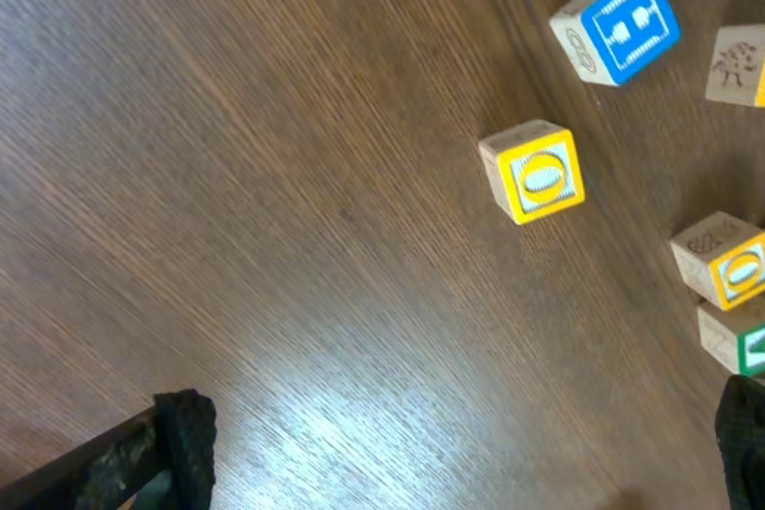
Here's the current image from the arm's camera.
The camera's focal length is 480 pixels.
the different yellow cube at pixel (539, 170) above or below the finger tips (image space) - above
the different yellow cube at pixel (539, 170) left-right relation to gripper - right
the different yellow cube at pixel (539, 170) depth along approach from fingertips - 10.6 centimeters
